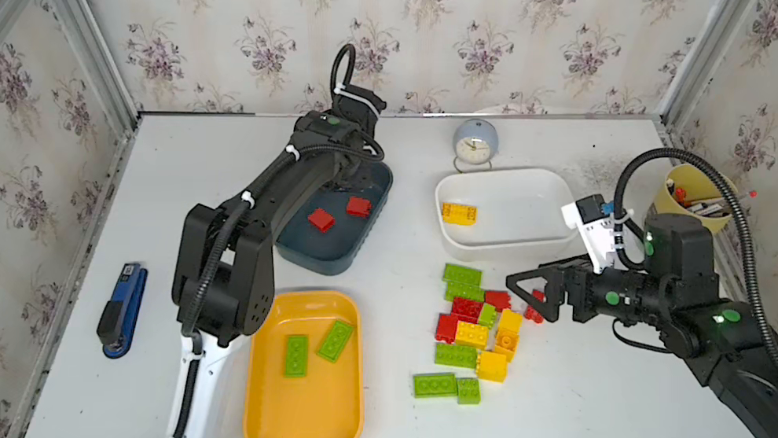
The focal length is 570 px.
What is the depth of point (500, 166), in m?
1.160
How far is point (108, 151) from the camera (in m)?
1.210
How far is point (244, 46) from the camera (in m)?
1.177
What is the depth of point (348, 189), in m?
0.919
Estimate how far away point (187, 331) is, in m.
0.611
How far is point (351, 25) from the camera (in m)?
1.153
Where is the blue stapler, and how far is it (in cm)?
(116, 326), 89.2 cm
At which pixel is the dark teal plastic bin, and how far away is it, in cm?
(333, 231), 105.2 cm
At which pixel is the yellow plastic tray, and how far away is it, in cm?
(305, 354), 91.0 cm
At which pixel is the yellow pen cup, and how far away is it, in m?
(689, 188), 0.960 m
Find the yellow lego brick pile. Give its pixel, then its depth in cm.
(491, 366), 86.5 cm
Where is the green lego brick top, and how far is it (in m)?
(458, 281), 0.980 m
